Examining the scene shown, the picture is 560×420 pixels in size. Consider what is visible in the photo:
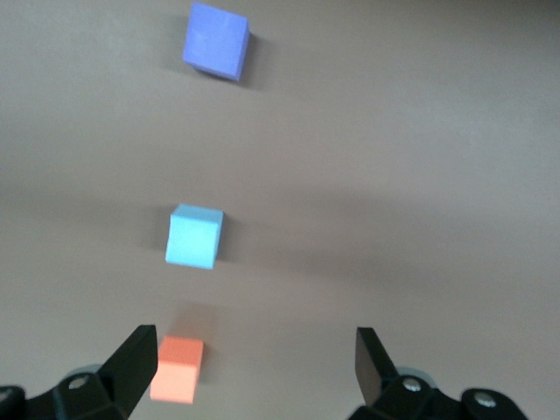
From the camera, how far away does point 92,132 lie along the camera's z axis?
43.8 centimetres

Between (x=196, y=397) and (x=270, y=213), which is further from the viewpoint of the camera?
(x=196, y=397)

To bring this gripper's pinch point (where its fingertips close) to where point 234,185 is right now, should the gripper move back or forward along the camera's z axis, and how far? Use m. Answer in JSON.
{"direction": "forward", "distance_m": 0.307}

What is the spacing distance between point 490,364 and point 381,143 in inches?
17.38

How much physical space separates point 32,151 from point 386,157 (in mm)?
473

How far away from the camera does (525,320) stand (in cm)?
56.5

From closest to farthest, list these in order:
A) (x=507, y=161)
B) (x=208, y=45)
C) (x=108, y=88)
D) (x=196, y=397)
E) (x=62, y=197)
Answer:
(x=208, y=45), (x=108, y=88), (x=62, y=197), (x=507, y=161), (x=196, y=397)

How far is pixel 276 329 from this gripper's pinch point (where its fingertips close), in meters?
0.394

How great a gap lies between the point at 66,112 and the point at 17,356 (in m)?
0.386

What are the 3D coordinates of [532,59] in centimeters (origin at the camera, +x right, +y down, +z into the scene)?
(33.6, -20.5, 45.1)

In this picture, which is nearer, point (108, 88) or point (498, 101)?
point (108, 88)

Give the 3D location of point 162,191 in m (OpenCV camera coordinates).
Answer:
(-0.165, -0.028, 0.466)

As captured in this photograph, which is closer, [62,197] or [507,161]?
[62,197]

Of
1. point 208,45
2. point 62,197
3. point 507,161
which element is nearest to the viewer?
point 208,45

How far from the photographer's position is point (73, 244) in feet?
1.563

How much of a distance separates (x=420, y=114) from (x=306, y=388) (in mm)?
470

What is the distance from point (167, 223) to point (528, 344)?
633 mm

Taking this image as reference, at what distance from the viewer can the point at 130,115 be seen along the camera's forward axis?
0.435m

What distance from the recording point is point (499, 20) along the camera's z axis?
0.435 meters

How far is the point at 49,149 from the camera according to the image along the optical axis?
44.0cm

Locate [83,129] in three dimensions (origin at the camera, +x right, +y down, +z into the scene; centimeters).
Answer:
(-25.8, -10.6, 43.6)

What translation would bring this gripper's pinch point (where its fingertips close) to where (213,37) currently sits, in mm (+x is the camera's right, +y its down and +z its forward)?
(-64, -249, 202)

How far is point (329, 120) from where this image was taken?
45.5 cm

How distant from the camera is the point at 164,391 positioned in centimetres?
48.5

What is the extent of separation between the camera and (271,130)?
45.3 cm

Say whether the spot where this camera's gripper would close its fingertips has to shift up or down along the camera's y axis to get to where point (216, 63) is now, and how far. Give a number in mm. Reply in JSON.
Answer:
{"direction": "up", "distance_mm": 223}

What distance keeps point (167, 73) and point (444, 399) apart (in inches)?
17.40
